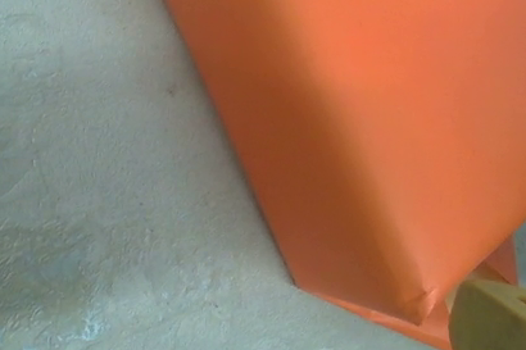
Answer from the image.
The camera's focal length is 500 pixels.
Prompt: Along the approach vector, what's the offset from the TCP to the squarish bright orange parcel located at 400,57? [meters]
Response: 0.089 m

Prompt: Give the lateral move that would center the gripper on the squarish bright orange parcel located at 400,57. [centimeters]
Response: right 6.8 cm

